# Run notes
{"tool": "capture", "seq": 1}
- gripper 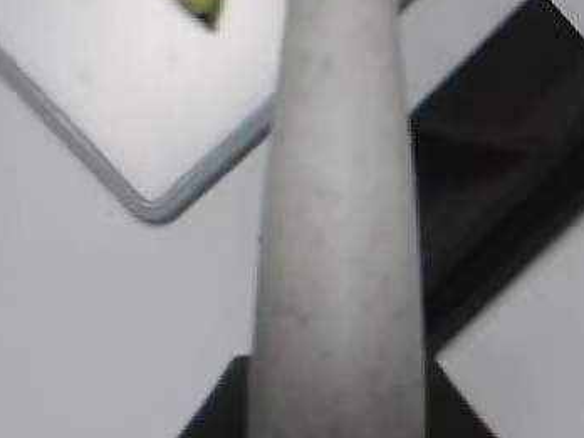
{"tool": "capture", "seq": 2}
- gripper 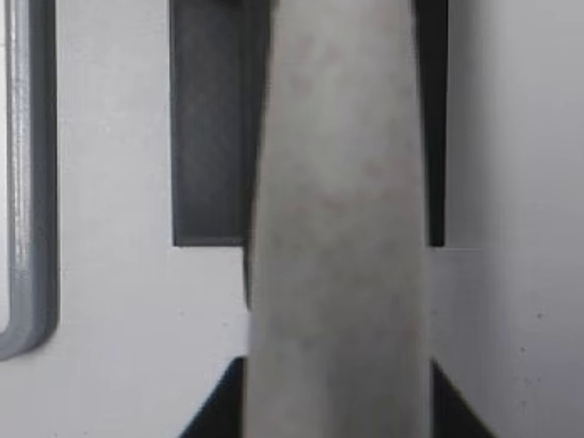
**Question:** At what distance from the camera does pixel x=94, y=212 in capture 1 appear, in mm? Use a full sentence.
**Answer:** From where the picture was taken, pixel x=94, y=212 in capture 1 is about 343 millimetres away.

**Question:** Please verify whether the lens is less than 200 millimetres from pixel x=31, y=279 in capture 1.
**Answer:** no

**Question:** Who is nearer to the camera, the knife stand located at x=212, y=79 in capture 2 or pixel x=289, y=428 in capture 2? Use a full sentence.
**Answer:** Of the knife stand located at x=212, y=79 in capture 2 and pixel x=289, y=428 in capture 2, the lower depth value goes to pixel x=289, y=428 in capture 2.

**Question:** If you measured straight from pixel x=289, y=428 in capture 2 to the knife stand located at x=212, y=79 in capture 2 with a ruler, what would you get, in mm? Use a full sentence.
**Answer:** The distance separating pixel x=289, y=428 in capture 2 and the knife stand located at x=212, y=79 in capture 2 is roughly 168 millimetres.

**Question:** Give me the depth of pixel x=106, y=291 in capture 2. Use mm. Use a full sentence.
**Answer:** Relative to the camera, pixel x=106, y=291 in capture 2 sits at a depth of 241 millimetres.

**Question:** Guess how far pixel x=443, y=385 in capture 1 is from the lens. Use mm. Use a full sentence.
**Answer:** The camera depth at pixel x=443, y=385 in capture 1 is 105 millimetres.

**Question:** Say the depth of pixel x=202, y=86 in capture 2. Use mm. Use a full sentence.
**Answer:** Relative to the camera, pixel x=202, y=86 in capture 2 sits at a depth of 234 millimetres.

